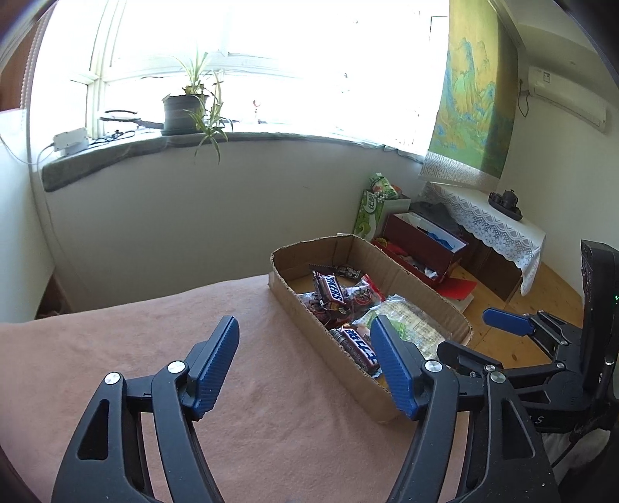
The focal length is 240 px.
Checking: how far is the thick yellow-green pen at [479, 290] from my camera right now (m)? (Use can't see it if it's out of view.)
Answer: can't see it
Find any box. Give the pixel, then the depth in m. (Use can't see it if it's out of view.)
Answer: [293, 305], 0.276 metres
